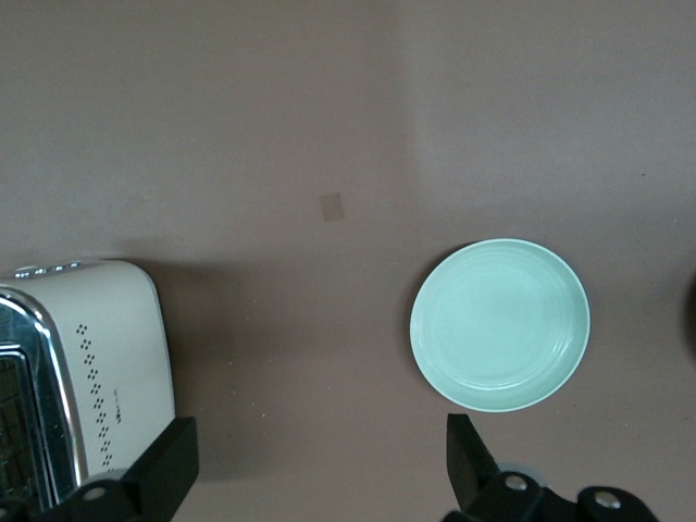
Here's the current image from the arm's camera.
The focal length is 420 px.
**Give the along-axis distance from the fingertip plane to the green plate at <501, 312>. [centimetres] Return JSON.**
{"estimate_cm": 31.6}

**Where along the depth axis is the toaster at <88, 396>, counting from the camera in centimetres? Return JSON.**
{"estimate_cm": 34.7}

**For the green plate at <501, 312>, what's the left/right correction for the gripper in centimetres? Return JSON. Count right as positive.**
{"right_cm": 18.2}

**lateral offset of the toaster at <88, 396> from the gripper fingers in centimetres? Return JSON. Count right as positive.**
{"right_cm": -20.8}

